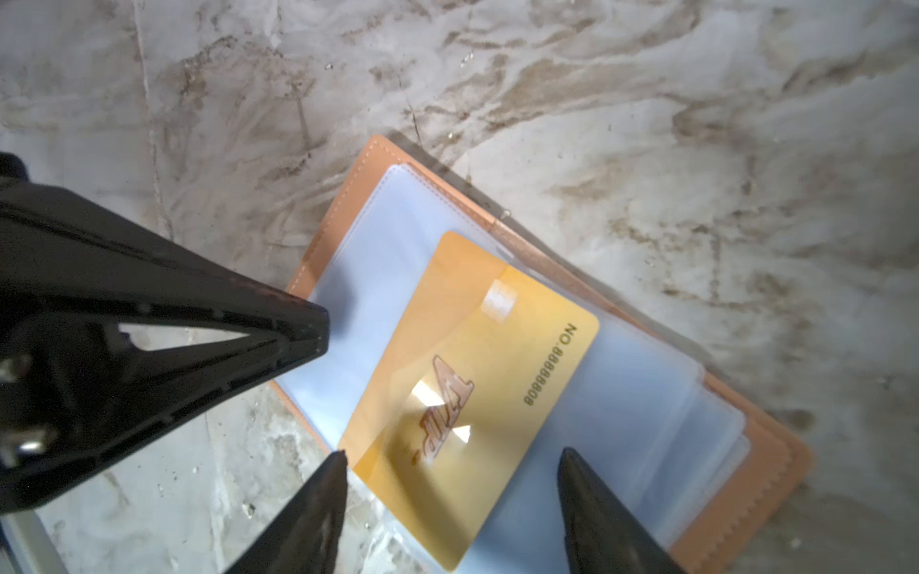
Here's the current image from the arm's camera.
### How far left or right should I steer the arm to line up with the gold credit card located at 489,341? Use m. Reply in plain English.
In the left-right direction, the gold credit card located at 489,341 is displaced from the claw by 0.010 metres to the right.

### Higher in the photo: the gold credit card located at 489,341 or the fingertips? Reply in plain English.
The gold credit card located at 489,341 is higher in the photo.

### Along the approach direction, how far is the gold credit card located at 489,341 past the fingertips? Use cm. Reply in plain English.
The forward distance from the fingertips along the approach axis to the gold credit card located at 489,341 is 1.8 centimetres.

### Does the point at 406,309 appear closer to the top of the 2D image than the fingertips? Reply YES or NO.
YES.

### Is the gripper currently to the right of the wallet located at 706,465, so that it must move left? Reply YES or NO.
NO

